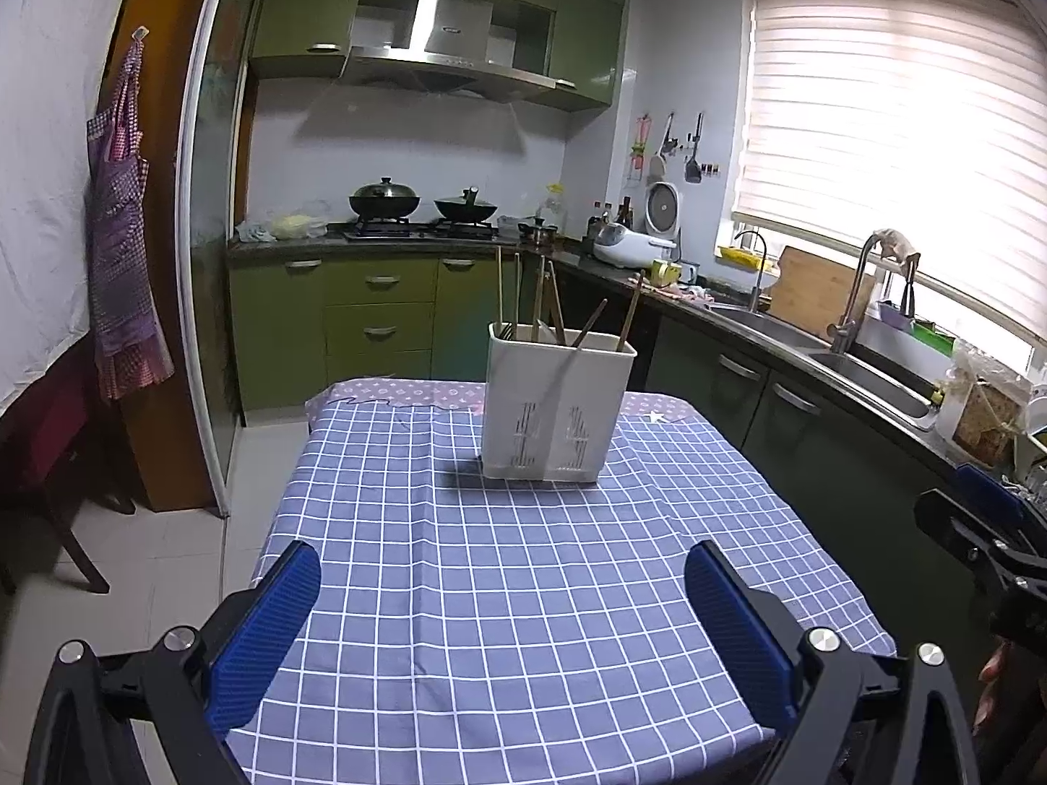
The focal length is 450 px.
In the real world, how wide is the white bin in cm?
Around 13.9 centimeters across.
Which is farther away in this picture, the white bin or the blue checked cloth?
The white bin lies farther out.
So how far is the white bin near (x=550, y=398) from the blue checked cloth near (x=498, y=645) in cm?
It comes to 24.1 centimeters.
